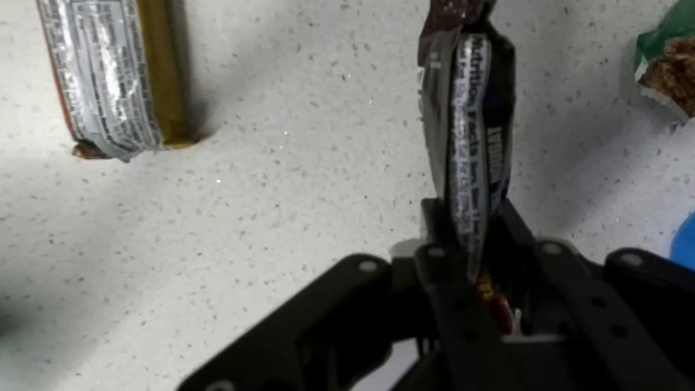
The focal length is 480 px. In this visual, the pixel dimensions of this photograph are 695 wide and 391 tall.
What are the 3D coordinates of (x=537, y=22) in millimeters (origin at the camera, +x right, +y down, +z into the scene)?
(81, -74, 201)

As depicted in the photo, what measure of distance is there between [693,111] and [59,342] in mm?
326

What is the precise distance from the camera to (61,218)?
24.1 cm

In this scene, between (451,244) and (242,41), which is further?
(242,41)

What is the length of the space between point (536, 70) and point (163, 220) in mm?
188

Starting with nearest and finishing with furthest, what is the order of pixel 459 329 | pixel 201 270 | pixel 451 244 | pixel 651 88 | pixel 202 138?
1. pixel 459 329
2. pixel 451 244
3. pixel 651 88
4. pixel 202 138
5. pixel 201 270

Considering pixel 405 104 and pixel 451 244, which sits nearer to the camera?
pixel 451 244

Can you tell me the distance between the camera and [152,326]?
10.38 inches

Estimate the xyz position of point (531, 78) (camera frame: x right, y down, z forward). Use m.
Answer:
(0.082, -0.052, 0.210)

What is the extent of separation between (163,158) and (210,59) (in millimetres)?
52

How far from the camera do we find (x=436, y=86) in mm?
137

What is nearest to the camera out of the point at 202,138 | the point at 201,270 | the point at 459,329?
the point at 459,329

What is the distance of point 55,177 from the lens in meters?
0.233

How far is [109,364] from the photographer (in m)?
0.273

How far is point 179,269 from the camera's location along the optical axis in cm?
25.0

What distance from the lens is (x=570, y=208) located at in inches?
9.17

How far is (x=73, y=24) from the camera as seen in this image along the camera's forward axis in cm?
18.2

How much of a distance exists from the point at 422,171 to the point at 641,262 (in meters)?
0.122

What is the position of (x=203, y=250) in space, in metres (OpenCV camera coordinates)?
(-0.071, 0.027, 0.246)

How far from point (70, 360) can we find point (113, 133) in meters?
0.146

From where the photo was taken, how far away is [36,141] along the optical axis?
22.7 cm

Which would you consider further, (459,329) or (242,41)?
(242,41)

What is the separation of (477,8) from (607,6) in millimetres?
106
